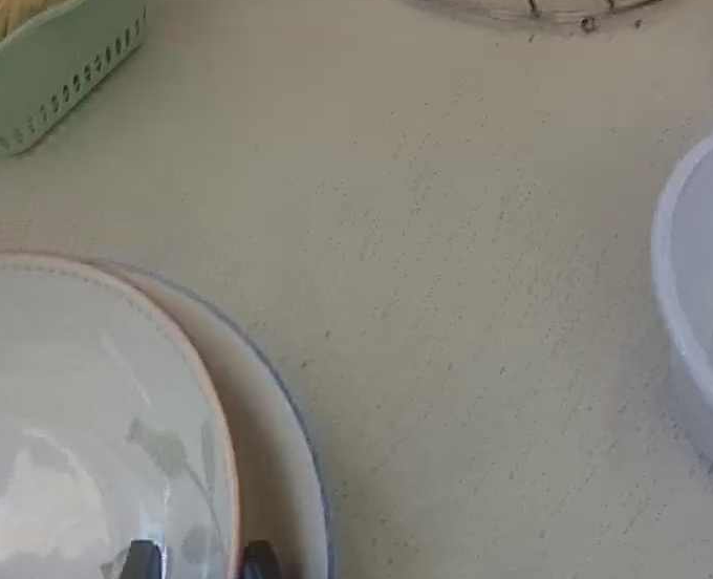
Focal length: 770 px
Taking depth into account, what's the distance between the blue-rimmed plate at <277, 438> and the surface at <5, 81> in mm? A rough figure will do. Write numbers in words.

One hundred ninety-four millimetres

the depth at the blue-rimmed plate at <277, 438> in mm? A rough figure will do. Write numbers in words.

One hundred sixty-six millimetres

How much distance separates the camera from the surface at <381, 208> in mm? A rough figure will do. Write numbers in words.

Two hundred sixty millimetres

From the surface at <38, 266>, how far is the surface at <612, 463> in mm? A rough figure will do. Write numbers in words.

One hundred sixty-five millimetres

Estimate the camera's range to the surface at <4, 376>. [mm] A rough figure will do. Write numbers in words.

Two hundred seven millimetres

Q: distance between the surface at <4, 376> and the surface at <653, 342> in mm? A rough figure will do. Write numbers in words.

One hundred eighty-nine millimetres

